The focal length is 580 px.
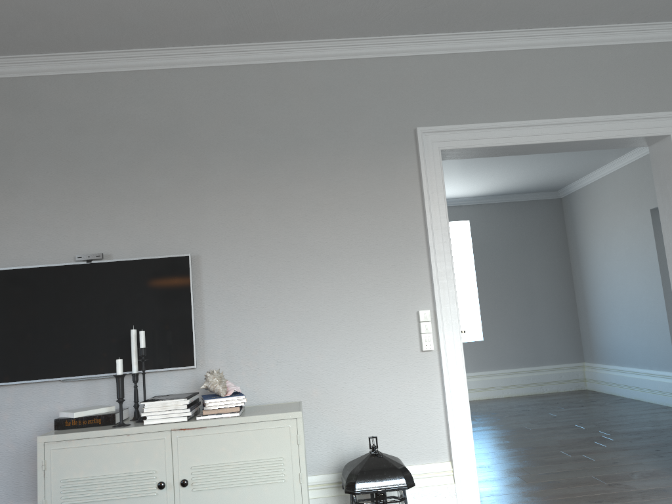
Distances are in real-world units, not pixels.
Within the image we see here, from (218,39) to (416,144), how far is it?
1.25m

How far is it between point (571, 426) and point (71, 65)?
512cm

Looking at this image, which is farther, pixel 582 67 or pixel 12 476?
pixel 582 67

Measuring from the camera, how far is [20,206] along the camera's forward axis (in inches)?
125

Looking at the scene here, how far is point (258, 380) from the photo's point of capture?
10.2 ft

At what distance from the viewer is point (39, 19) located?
2.87 metres

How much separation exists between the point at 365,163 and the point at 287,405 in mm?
1395

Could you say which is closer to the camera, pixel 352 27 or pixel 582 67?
pixel 352 27

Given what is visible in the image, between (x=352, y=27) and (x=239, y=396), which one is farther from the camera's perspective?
(x=352, y=27)

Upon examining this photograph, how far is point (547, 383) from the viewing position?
7832 millimetres

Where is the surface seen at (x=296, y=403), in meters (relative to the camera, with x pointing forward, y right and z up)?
(2.92, -0.20, -0.78)

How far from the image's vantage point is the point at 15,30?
2.95m

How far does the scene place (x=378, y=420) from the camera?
3.12 metres

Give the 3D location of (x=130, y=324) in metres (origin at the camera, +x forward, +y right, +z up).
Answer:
(3.07, -1.09, -0.40)

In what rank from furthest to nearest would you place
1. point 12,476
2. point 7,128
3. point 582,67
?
point 582,67
point 7,128
point 12,476

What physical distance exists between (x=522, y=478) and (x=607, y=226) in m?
4.20

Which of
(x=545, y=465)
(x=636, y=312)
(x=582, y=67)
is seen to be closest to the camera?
(x=582, y=67)

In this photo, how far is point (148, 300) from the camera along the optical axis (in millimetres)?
3098

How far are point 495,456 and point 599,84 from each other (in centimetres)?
287

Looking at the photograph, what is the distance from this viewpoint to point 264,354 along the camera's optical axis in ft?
10.3

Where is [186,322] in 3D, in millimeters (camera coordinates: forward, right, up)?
(3092, -797, -395)

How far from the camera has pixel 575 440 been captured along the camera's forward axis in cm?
490

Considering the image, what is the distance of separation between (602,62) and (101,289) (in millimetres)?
3162
